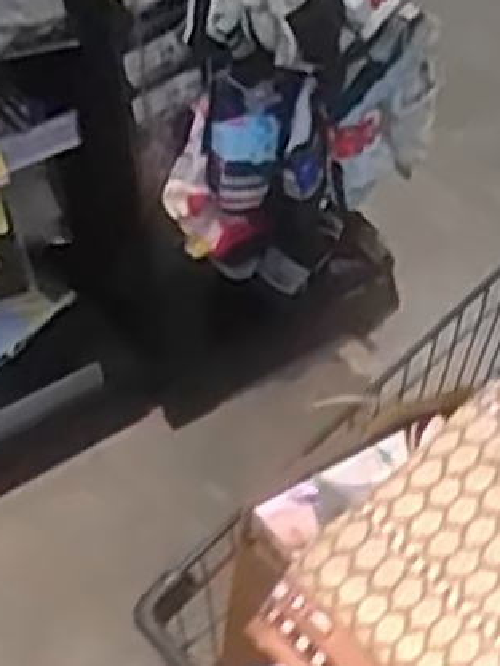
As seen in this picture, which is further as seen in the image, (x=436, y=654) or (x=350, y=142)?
(x=350, y=142)

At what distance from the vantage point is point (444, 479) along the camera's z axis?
65.9 cm

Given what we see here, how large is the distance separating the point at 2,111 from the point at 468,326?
0.666 metres

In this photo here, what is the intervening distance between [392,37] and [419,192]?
64.8 cm

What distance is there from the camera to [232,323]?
5.263 feet

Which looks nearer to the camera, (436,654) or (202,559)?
(436,654)

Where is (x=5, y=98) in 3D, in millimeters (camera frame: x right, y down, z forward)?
(-270, -257, 1377)

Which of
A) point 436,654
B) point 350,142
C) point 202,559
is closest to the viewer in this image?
point 436,654

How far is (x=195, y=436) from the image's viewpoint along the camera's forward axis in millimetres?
1741

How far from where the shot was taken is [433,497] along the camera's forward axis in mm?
655

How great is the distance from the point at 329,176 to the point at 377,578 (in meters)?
0.852

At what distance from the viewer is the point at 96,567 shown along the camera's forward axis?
5.650 feet

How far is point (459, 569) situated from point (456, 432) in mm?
86

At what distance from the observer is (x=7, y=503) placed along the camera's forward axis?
1.740 metres

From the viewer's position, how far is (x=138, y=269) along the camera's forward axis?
1524 mm

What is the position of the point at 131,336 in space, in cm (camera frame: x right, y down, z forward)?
(-16.4, 0.8, 165.8)

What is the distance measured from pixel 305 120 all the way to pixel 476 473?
0.783 meters

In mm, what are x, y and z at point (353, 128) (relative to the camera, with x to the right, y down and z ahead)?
(125, -239, 1402)

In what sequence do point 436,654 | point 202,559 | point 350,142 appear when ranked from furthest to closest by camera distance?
1. point 350,142
2. point 202,559
3. point 436,654

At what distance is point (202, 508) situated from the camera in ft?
5.603

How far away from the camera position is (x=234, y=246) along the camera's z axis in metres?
1.469

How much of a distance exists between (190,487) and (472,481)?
109.0cm
